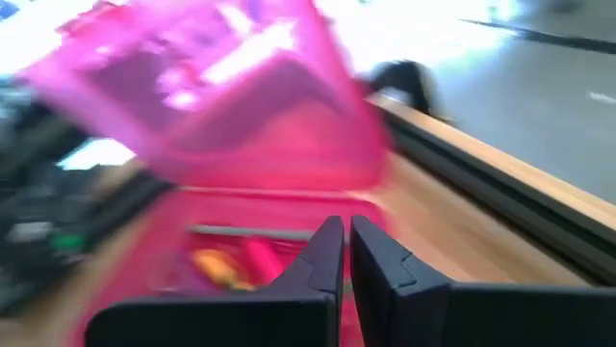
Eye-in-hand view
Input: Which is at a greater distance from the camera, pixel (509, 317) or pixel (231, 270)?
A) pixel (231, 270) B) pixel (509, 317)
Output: A) pixel (231, 270)
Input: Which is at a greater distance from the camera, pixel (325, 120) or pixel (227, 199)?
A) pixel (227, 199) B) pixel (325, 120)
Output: A) pixel (227, 199)
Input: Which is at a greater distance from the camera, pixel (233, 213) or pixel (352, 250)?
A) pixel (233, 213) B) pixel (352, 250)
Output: A) pixel (233, 213)
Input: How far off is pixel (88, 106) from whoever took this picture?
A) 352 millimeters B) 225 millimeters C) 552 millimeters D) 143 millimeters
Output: B) 225 millimeters
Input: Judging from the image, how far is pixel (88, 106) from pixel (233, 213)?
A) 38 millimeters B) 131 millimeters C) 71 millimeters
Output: B) 131 millimeters
